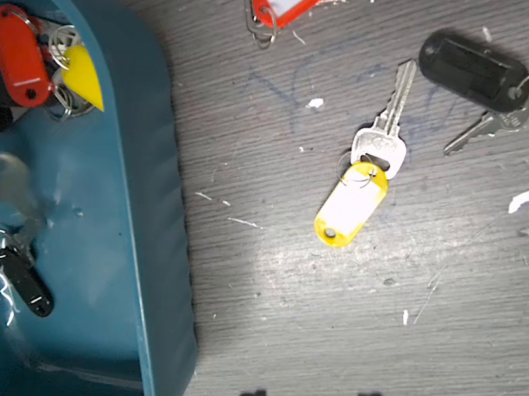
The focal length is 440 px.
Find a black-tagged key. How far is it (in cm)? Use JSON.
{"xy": [461, 62], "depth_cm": 19.0}
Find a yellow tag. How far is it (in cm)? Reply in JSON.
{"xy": [361, 189], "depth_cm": 21.4}
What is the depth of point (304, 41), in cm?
20.7
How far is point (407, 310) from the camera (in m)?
0.232
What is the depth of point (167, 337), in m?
0.212
